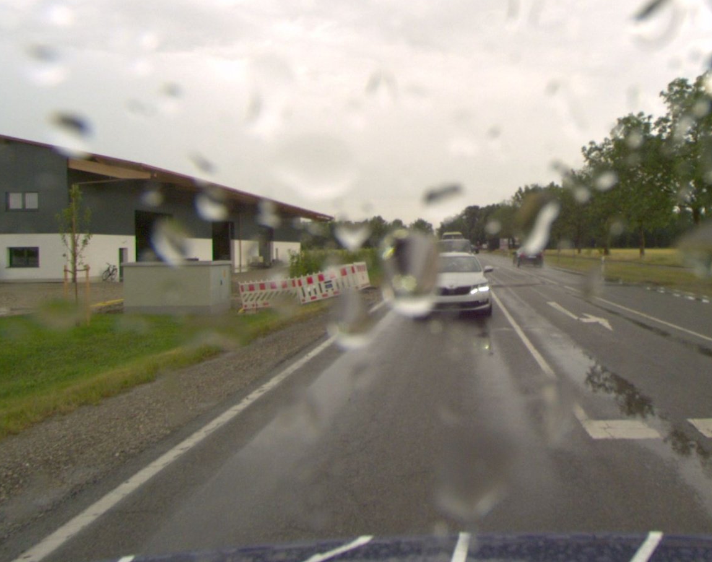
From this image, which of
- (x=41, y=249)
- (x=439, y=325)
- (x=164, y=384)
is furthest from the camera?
(x=41, y=249)

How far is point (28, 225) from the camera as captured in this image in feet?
128

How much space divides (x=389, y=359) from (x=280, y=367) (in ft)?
5.45

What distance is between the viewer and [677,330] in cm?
963

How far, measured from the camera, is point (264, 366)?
9279mm

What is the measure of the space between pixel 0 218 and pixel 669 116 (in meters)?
42.2

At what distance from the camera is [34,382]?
36.8 feet

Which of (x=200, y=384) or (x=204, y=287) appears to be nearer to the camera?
(x=200, y=384)

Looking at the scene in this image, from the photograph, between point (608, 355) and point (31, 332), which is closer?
point (608, 355)

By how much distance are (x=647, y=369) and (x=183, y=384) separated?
251 inches

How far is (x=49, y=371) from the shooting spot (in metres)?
12.1

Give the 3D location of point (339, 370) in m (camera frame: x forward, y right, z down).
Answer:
(8.06, -0.11, 1.23)

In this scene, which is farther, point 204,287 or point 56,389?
point 204,287

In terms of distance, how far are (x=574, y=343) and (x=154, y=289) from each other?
56.0ft

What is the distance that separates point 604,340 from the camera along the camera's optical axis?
9038 mm

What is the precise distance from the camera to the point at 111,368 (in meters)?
12.1

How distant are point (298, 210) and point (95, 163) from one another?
137 feet

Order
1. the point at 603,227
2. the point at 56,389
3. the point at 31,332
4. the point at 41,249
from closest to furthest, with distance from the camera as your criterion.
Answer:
1. the point at 56,389
2. the point at 31,332
3. the point at 41,249
4. the point at 603,227

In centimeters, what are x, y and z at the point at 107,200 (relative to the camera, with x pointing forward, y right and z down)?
(4235, -1610, -557)

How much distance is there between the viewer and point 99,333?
16500 mm

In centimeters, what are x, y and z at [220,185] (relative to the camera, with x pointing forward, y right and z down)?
(4752, -998, -767)

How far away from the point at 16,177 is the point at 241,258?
29.1 meters

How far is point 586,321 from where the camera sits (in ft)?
37.0
